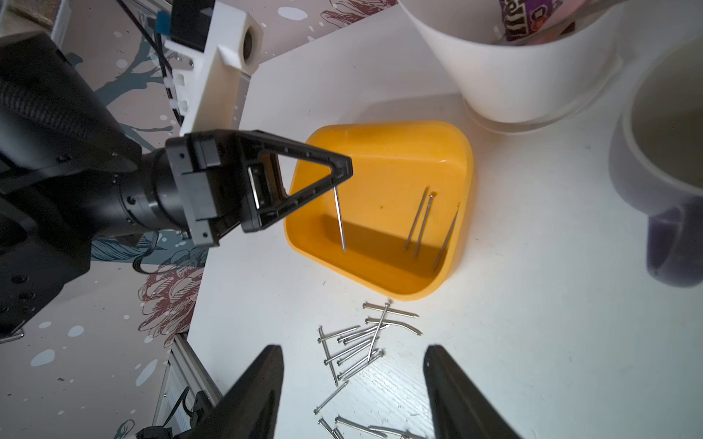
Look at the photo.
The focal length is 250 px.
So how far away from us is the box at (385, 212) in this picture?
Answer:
about 32.8 cm
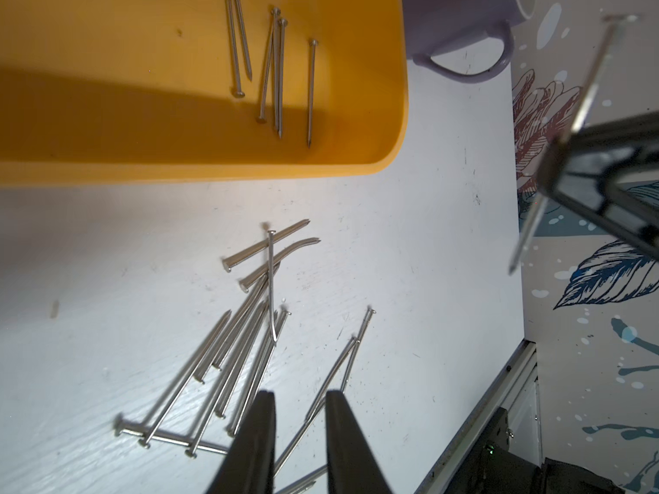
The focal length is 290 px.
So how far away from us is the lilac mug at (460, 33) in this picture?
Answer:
about 25.9 cm
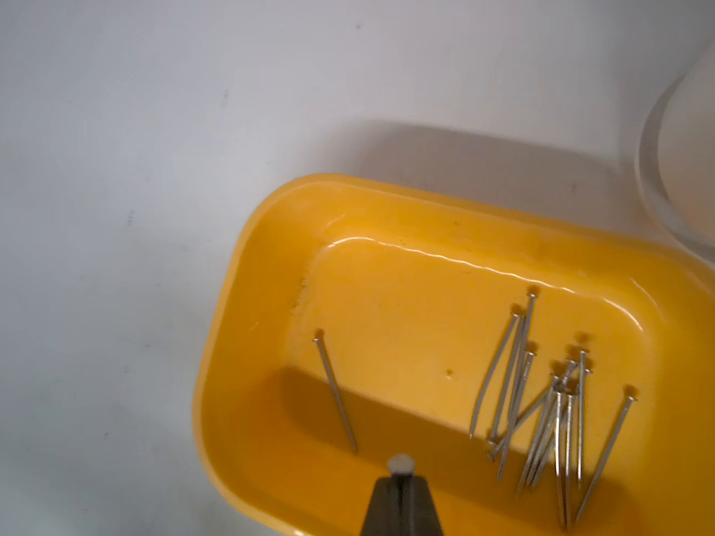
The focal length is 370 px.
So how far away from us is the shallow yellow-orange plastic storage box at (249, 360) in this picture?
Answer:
about 22.1 cm
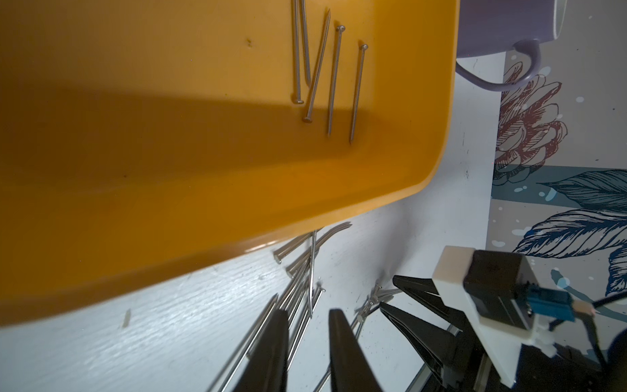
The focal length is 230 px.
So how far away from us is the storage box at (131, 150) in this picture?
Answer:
about 9.7 cm
